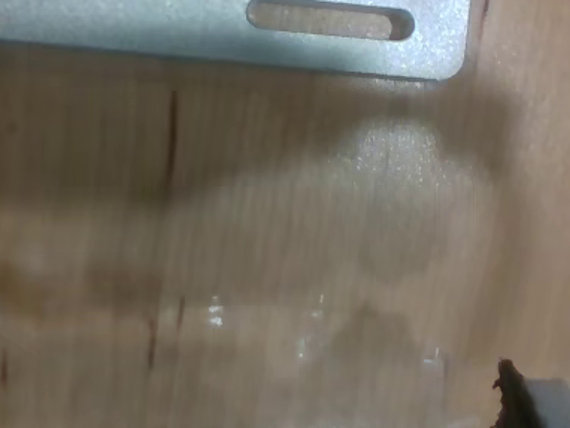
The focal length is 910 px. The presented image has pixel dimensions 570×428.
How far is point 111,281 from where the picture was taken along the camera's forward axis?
0.575 ft

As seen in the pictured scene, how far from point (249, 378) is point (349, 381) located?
20 mm

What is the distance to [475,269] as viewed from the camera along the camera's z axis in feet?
0.607

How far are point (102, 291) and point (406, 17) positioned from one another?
78 mm

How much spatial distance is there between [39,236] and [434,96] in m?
0.081

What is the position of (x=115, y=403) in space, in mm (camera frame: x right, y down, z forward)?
(-33, 37, 179)

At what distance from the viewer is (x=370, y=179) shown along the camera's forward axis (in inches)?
7.07

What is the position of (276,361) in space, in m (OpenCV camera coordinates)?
(-0.002, 0.029, 0.182)

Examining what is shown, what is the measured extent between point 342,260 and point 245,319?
0.022 m

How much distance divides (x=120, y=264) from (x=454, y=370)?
70mm

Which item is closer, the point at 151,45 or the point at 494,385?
the point at 151,45

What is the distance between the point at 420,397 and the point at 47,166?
0.285 feet

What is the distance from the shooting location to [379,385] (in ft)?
0.609

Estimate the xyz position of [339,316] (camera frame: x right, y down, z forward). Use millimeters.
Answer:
(11, 20, 183)

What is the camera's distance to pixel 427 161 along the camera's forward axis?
18.1 cm

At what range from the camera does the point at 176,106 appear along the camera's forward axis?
0.172m

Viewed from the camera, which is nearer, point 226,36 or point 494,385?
point 226,36

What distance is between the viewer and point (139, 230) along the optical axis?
6.88 inches

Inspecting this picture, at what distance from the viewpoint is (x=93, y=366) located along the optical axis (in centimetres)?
17.7

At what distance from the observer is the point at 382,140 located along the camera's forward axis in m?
0.179
